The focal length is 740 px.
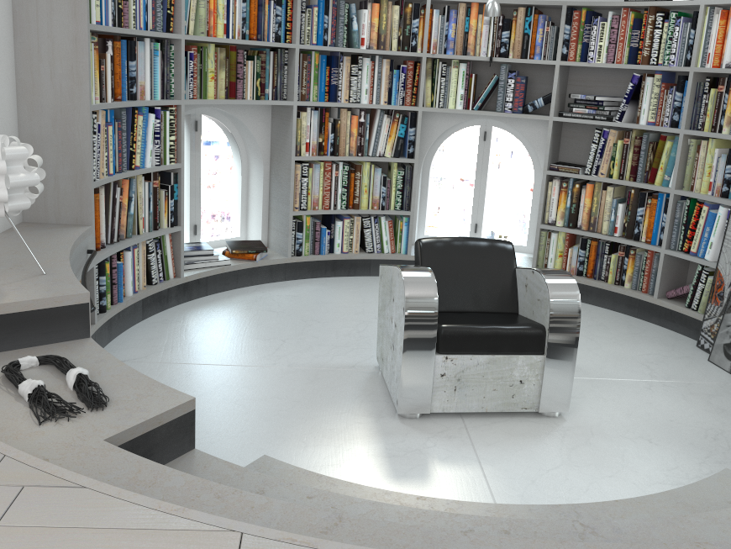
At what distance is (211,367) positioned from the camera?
3.83 meters

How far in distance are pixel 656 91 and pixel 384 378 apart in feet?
8.85

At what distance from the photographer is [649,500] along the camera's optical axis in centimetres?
256

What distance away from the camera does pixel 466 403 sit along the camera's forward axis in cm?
342

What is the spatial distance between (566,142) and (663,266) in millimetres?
1197

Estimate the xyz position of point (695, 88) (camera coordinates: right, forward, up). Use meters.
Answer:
(2.05, 4.59, 1.15)

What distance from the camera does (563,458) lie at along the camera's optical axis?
3.15 metres

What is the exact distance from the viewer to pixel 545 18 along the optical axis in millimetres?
5090

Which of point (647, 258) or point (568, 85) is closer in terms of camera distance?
point (647, 258)

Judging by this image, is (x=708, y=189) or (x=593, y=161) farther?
(x=593, y=161)

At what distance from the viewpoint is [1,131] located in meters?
3.38

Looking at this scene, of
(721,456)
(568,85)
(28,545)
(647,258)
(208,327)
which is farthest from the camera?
(568,85)

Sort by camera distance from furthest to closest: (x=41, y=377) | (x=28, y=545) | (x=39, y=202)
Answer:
(x=39, y=202) > (x=41, y=377) > (x=28, y=545)

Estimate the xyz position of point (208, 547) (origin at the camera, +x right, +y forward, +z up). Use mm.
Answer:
(-280, 1349, -487)

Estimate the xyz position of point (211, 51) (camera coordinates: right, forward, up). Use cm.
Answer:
(-97, 462, 140)

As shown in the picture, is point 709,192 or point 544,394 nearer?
point 544,394

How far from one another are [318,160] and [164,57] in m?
1.35

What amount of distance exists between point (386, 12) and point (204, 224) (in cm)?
2105

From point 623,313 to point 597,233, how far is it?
1.89ft

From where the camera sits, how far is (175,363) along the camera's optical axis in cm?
386

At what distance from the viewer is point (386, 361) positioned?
3697 millimetres

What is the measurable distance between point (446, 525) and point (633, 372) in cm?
243

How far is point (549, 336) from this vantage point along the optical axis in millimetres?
3383
